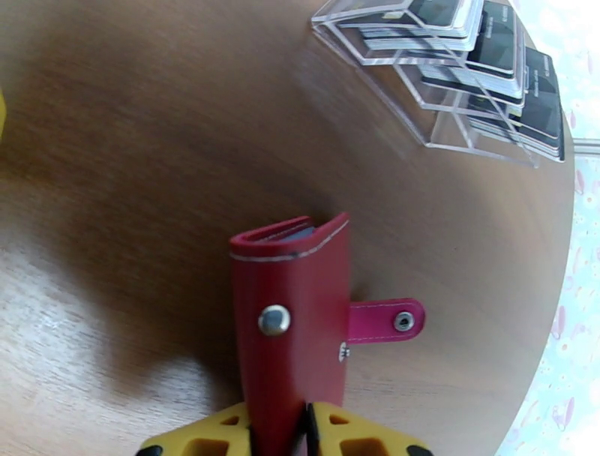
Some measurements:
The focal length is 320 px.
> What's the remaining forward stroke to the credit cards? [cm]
7.6
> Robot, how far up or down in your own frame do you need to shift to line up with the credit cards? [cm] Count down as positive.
-9.5
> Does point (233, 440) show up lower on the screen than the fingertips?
yes
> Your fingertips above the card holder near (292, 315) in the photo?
no
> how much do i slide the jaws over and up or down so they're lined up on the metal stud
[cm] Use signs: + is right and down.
[-0.7, -4.1]
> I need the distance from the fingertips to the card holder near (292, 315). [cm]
4.1
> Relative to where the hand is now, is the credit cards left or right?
right
